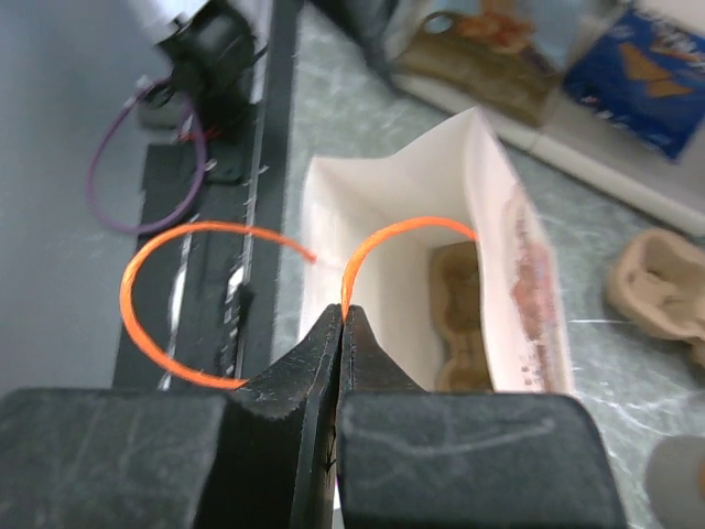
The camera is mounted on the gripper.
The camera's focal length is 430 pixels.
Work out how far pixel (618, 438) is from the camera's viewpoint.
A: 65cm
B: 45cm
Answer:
B: 45cm
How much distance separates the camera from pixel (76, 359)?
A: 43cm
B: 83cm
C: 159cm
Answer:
A: 43cm
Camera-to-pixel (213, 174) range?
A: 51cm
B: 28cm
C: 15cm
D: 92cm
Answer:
A: 51cm
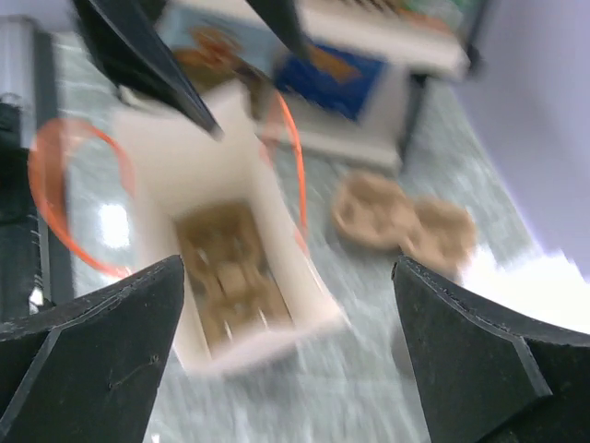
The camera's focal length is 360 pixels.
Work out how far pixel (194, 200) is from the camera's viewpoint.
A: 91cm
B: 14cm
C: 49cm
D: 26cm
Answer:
C: 49cm
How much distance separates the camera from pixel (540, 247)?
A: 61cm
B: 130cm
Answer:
A: 61cm
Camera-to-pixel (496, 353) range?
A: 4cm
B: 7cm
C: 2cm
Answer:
B: 7cm
